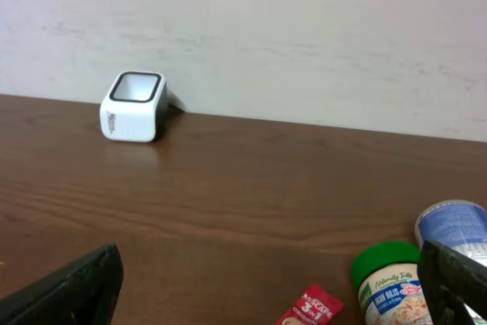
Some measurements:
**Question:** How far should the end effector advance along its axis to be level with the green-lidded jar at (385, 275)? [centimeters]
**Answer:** Estimated 9.8 cm.

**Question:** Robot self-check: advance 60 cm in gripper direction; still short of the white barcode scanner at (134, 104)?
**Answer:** no

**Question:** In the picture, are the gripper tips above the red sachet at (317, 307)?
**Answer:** Yes.

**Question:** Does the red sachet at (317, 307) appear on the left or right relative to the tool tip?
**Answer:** Right, I think.

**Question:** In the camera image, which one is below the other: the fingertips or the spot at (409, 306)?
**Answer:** The spot at (409, 306) appears below the fingertips in the camera image.

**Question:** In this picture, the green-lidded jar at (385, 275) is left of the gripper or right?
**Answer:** right

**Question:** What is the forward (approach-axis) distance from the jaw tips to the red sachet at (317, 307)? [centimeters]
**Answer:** The red sachet at (317, 307): 10.8 cm.

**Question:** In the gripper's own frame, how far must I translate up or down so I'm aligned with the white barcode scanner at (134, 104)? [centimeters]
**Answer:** Move 3.8 cm down.

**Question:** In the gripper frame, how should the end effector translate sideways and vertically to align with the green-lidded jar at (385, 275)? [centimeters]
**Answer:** Shift 9.3 cm right and 10.4 cm down.

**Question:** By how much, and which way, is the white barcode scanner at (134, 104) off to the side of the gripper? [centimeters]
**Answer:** Looks like 21.0 cm left.

